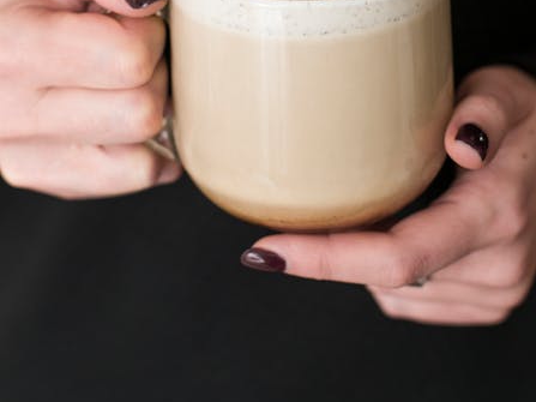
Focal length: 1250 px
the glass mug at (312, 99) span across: 9.0 cm
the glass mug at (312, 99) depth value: 39.6 cm
